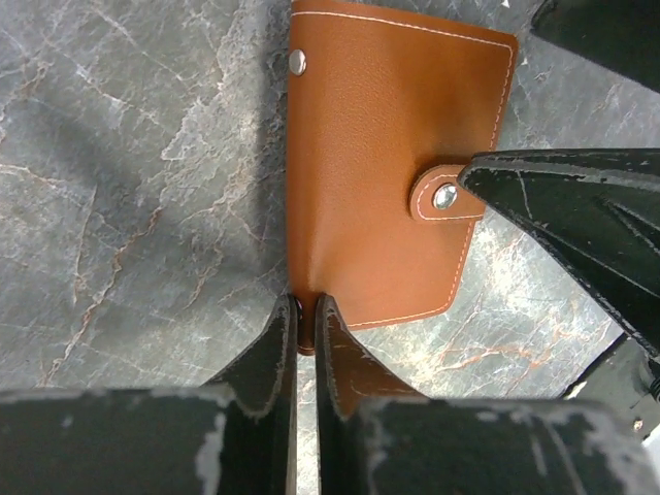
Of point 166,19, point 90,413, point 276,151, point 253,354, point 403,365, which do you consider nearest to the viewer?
point 90,413

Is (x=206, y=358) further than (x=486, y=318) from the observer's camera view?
No

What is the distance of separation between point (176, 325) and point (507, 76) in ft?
0.454

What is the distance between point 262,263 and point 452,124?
78mm

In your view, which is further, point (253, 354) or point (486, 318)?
point (486, 318)

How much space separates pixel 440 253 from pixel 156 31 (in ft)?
0.379

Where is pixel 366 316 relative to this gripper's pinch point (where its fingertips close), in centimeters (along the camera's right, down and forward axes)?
(2.0, 0.5, 0.9)

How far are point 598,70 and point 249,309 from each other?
178 mm

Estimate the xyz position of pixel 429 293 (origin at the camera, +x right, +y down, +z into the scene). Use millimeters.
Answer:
(37, 17, 170)

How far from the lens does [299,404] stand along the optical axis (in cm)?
9.4

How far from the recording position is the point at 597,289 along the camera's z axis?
0.128 m

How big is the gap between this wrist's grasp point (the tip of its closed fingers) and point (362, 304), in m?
0.019

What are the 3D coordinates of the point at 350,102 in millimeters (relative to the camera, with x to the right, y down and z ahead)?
(5, -41, 125)

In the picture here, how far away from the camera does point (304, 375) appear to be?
10.1 centimetres

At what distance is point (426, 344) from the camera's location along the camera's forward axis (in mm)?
204

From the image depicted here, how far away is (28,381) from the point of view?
0.131 meters

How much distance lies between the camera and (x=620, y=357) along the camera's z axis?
0.287 meters

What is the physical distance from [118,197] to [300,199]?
53 millimetres

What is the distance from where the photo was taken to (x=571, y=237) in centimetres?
12.7

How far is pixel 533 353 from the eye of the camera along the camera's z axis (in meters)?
0.244

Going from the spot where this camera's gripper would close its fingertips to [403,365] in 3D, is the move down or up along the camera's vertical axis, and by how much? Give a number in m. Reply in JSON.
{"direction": "down", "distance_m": 0.034}

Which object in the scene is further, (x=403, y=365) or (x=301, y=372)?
(x=403, y=365)

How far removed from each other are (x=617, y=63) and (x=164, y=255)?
0.173 m

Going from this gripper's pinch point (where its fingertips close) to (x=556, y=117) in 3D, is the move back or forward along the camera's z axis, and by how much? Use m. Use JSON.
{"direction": "forward", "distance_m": 0.043}

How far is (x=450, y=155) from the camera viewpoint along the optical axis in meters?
0.149

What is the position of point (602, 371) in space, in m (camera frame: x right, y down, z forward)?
(0.171, 0.078, 0.284)

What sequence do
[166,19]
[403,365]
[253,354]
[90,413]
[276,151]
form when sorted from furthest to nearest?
[403,365], [276,151], [166,19], [253,354], [90,413]
